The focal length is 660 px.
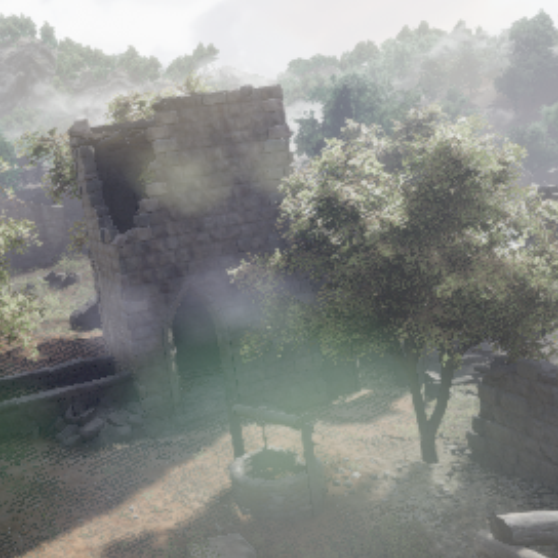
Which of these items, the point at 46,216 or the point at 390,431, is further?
the point at 46,216

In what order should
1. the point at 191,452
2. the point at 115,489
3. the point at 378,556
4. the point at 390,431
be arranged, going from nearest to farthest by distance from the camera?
the point at 378,556
the point at 115,489
the point at 191,452
the point at 390,431

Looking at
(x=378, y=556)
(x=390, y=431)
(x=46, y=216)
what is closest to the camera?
(x=378, y=556)

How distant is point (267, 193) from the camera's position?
2068cm

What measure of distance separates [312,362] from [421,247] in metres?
9.57

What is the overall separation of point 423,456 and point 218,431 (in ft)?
17.1

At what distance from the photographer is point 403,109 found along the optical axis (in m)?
44.4

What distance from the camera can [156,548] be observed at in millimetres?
12689

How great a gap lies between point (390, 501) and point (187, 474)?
4.64m

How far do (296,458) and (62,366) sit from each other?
35.6 feet

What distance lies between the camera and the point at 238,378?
68.3ft

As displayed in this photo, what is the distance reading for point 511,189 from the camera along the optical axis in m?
13.4

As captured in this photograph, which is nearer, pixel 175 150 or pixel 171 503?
pixel 171 503

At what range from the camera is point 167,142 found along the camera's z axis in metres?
19.1

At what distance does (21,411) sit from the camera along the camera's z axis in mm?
19187

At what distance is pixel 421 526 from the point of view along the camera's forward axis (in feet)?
44.0

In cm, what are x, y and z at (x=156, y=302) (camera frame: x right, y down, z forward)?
(-376, 67, 1948)

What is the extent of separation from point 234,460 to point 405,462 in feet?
12.9

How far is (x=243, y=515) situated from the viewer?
14072 millimetres

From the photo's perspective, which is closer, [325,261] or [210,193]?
[325,261]

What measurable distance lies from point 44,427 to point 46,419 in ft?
0.79

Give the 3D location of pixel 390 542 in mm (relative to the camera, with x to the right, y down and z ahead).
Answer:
(1936, 4768, 12681)

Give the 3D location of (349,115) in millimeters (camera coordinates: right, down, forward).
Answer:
(4648, -11434, 45712)
